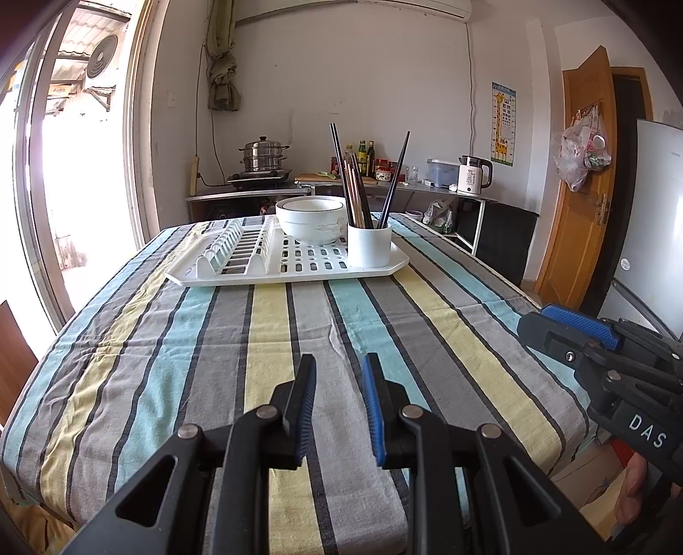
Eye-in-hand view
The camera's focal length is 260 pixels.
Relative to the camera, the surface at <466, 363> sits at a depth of 23cm.
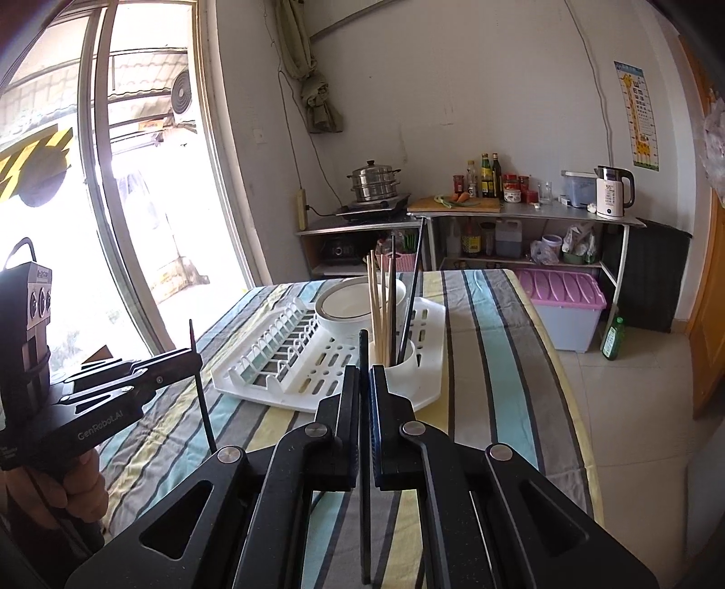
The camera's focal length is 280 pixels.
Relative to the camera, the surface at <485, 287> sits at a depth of 55cm.
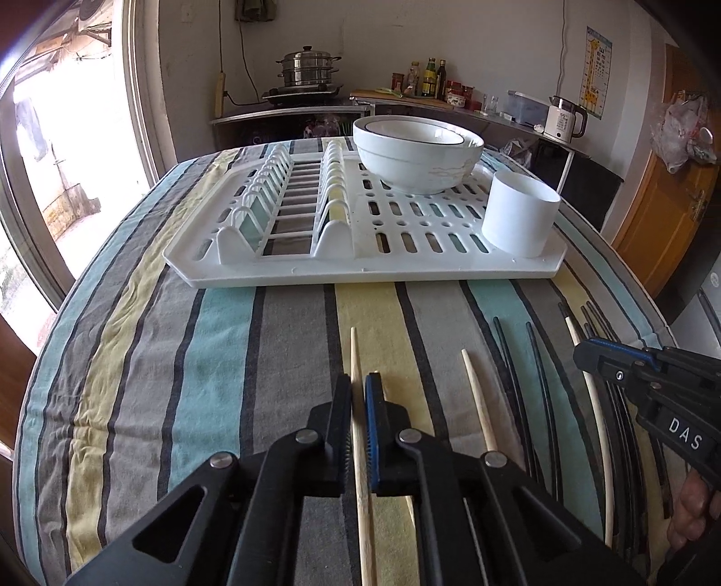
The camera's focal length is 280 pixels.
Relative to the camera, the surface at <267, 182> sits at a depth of 27cm.
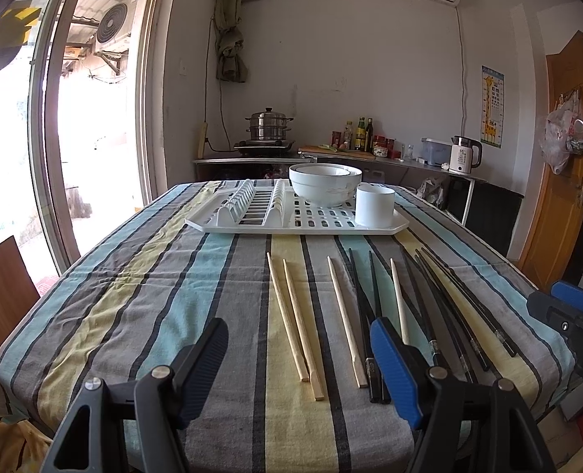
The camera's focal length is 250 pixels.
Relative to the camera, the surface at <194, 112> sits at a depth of 133cm.
